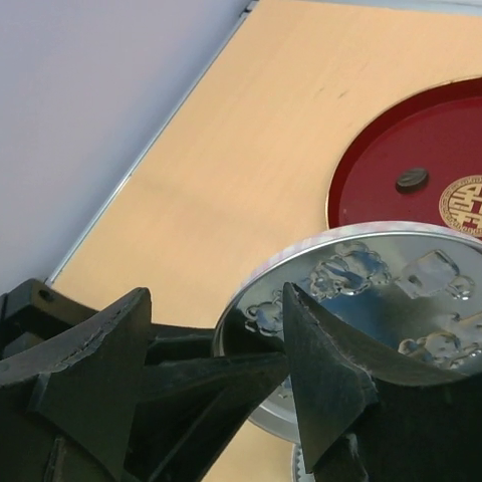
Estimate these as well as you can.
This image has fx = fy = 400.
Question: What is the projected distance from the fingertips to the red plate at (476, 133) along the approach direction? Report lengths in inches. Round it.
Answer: about 11 in

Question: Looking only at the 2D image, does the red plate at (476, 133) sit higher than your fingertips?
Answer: yes

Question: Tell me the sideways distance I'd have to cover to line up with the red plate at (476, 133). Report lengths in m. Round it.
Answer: 0.28 m right

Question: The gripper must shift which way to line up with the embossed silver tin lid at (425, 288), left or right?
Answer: right

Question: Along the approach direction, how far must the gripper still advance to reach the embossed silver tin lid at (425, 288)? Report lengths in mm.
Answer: about 7 mm

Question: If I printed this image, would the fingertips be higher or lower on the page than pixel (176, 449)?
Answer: higher

